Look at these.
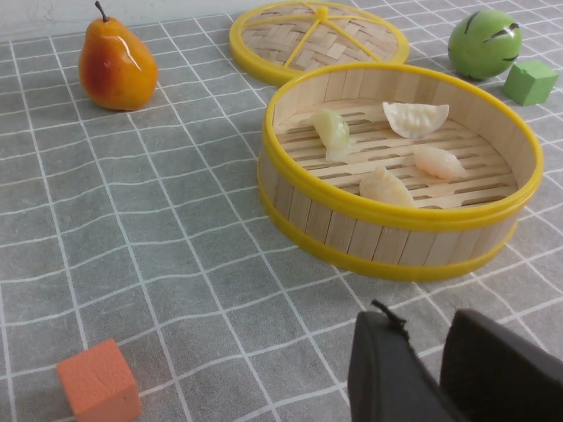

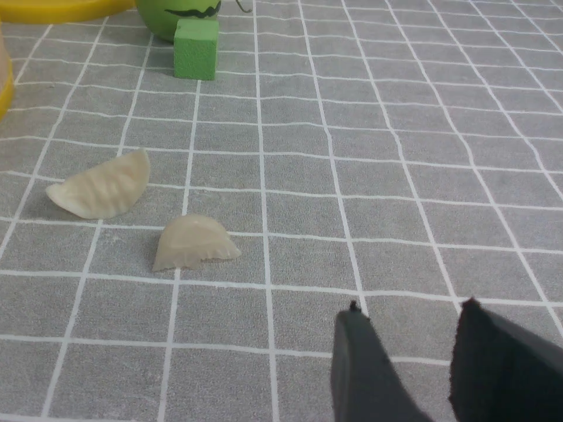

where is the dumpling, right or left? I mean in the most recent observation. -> Left
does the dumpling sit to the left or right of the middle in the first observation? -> Right
